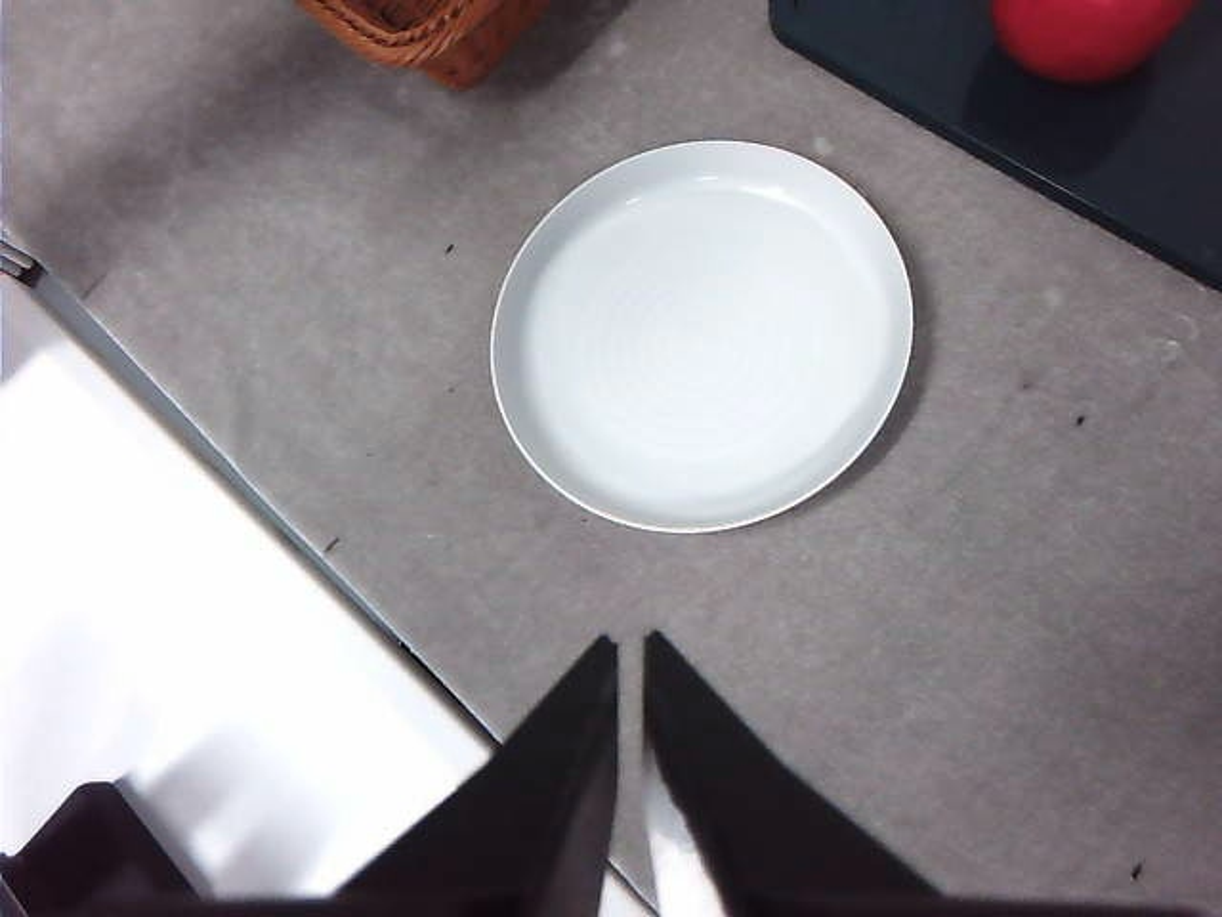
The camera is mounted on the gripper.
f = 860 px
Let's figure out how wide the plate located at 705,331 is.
18.7 cm.
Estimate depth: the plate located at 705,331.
39.3 cm.
